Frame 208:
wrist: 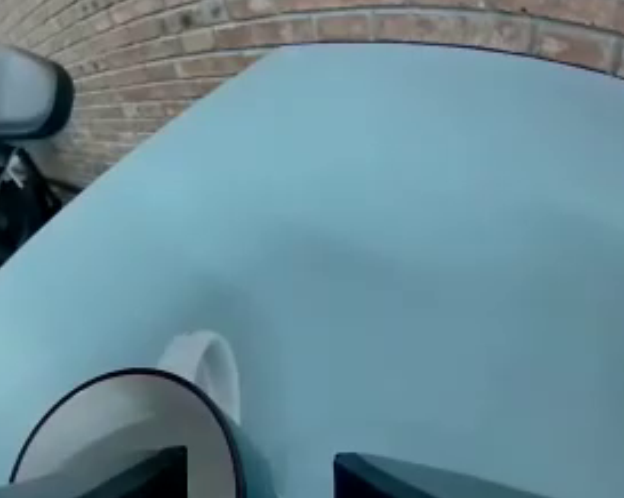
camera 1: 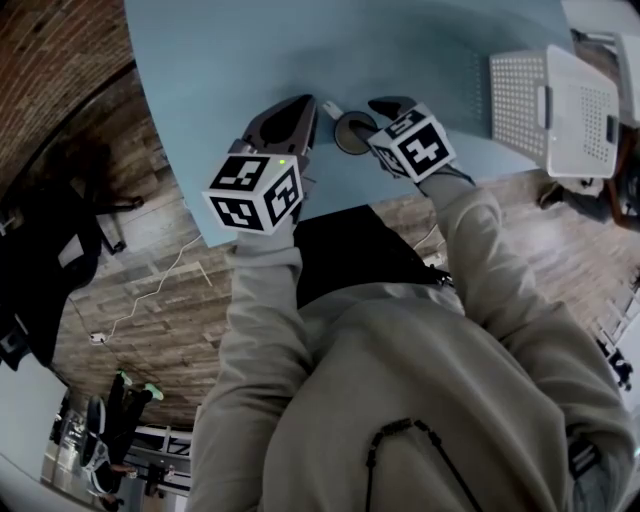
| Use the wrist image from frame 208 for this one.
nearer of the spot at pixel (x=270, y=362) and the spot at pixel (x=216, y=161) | the spot at pixel (x=270, y=362) |
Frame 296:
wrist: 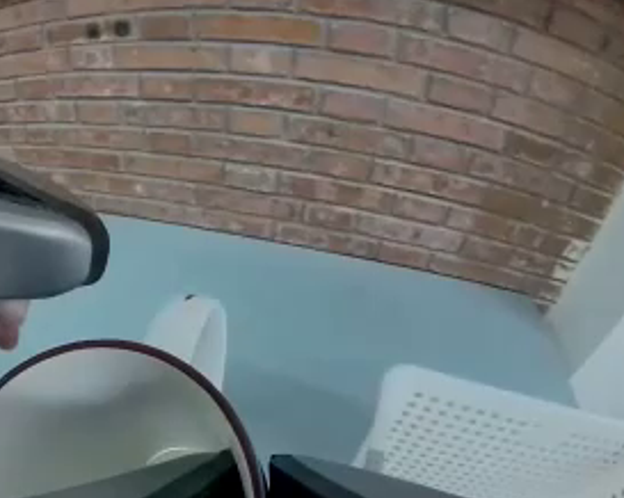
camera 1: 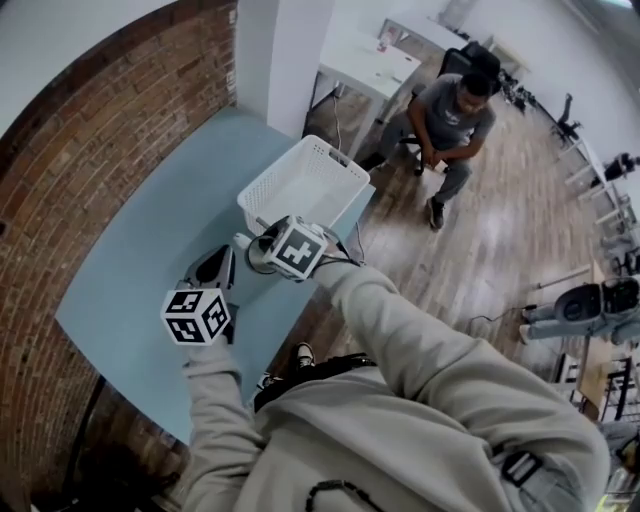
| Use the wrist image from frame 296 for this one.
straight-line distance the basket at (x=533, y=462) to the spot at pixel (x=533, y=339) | 43.5 centimeters |
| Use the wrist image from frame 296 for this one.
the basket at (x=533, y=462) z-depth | 31.0 centimeters |
